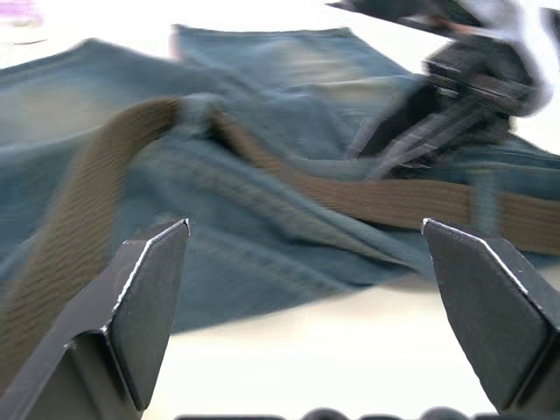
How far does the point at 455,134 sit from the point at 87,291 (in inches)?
7.76

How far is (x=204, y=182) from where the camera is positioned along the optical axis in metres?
0.196

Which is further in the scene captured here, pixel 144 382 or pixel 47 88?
pixel 47 88

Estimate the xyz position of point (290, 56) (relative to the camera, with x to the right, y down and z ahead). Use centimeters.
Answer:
(1.4, -18.5, 41.8)

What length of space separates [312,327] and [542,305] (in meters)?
0.117

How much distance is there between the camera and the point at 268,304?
169mm

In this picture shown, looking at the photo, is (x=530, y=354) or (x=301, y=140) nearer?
(x=530, y=354)

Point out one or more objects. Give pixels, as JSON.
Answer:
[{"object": "belt", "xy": [83, 211]}]

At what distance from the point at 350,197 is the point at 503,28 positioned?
0.119 m

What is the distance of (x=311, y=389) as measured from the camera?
14.7cm

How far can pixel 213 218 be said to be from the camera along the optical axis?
18.8 centimetres

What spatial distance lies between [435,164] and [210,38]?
1.104 feet

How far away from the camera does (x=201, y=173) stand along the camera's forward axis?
19.7 centimetres

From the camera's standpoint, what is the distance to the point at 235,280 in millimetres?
173

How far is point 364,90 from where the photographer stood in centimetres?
36.5

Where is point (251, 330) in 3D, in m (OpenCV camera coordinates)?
(-0.013, 0.057, 0.161)

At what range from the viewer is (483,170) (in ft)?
0.708

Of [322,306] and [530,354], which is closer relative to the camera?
[530,354]
